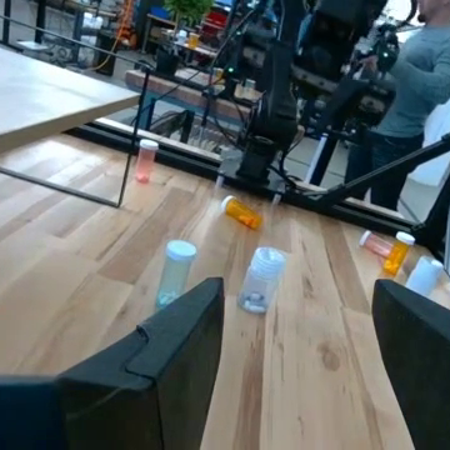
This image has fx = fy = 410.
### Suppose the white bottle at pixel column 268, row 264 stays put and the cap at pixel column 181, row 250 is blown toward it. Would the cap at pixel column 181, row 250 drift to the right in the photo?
yes

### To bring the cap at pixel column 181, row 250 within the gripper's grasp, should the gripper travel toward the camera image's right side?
no

